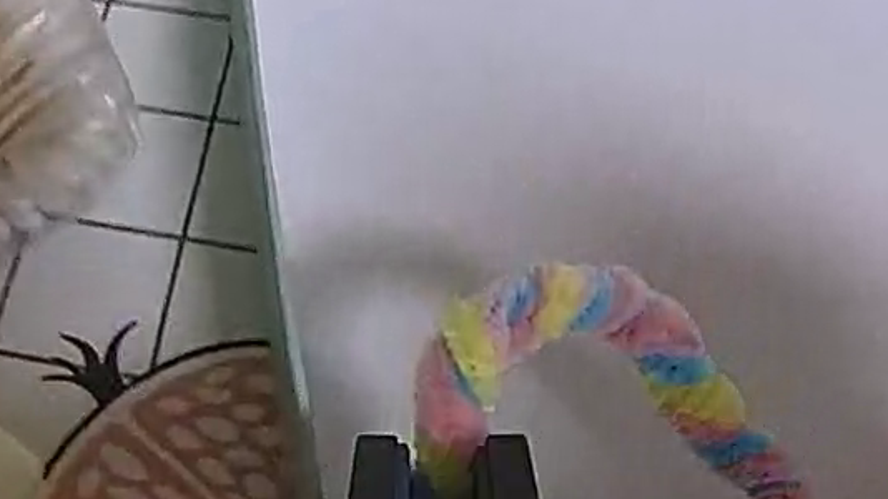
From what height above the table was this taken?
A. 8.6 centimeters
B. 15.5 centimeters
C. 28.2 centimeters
B. 15.5 centimeters
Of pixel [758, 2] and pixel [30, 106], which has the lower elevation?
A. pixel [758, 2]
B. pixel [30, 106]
A. pixel [758, 2]
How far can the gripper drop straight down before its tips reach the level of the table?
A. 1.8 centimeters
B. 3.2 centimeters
B. 3.2 centimeters
